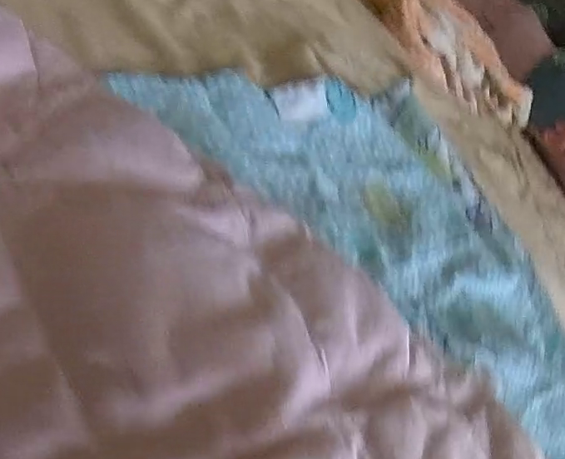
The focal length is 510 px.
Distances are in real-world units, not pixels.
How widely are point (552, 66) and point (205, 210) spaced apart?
1245 millimetres

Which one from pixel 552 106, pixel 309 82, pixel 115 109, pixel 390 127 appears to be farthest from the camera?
pixel 552 106

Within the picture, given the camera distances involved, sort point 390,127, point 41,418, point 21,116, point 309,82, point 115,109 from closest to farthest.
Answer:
point 41,418 → point 21,116 → point 115,109 → point 309,82 → point 390,127

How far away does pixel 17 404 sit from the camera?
0.276 ft

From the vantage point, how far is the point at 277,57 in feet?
1.068

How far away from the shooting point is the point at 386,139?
0.334m

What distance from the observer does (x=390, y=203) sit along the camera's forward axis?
0.304 meters

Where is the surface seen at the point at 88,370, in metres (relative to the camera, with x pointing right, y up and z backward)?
(-0.040, -0.029, -0.098)

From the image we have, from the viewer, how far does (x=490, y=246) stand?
355 millimetres

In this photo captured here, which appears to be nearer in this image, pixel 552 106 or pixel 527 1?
pixel 552 106

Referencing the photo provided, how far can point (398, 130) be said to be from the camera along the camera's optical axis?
35.4 cm

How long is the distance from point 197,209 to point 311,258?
0.145 ft

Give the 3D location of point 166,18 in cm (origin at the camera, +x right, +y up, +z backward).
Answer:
(-6.1, 12.2, -27.0)

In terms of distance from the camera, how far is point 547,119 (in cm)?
103.4

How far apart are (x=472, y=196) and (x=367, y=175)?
0.381 feet

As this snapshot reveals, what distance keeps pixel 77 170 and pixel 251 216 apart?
59mm

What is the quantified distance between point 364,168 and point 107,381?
0.759 ft

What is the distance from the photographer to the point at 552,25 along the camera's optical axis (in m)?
1.261

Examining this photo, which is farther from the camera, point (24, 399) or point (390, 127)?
point (390, 127)

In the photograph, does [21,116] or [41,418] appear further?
[21,116]

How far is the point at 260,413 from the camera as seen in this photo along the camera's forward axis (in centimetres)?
11.7

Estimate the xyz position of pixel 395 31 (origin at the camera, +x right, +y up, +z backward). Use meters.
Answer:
(0.158, 0.274, -0.654)

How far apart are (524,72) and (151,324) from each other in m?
1.240
